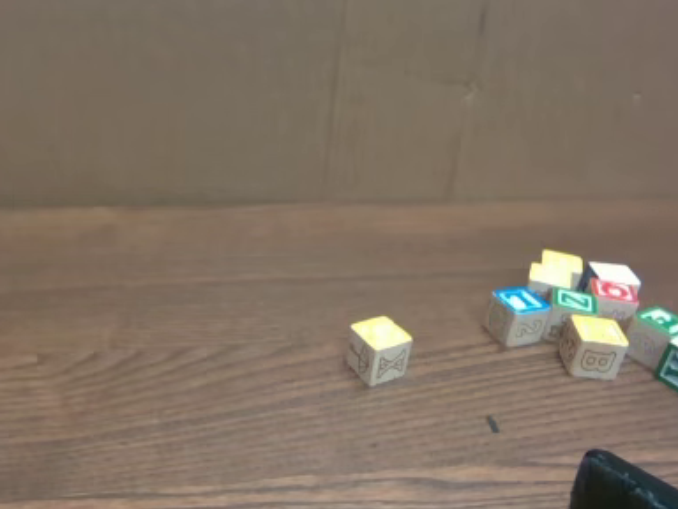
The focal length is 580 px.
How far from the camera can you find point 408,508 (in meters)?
0.295

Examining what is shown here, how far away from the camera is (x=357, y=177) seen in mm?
647

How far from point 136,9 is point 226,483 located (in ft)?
1.425

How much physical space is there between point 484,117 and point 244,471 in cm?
48.2

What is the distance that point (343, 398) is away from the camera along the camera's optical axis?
1.191 feet

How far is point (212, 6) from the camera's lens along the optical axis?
53.3 centimetres

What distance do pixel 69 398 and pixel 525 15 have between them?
552 millimetres

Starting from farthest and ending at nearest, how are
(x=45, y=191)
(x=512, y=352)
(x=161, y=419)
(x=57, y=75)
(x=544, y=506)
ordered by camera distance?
(x=45, y=191), (x=57, y=75), (x=512, y=352), (x=161, y=419), (x=544, y=506)

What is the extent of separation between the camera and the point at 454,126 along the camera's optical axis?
0.645 meters

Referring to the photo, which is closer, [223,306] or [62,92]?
[223,306]

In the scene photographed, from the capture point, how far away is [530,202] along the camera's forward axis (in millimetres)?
699

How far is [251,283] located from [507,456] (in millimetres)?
238

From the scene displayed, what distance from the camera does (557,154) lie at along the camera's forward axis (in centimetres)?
69.1

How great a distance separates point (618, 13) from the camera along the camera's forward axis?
24.84 inches

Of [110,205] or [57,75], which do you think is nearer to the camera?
[57,75]

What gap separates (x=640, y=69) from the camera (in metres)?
0.666

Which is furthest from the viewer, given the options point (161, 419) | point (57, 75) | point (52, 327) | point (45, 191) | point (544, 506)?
point (45, 191)

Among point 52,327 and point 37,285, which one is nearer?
point 52,327

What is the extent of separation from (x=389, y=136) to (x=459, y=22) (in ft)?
0.422

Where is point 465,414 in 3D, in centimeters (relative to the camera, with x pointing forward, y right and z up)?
(36.3, 7.7, -9.9)

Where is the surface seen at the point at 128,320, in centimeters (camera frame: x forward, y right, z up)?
(41.1, -15.8, -4.9)

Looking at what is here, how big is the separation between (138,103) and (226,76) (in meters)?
0.092

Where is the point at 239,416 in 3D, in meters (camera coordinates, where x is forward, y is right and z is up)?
(0.337, -0.060, -0.097)
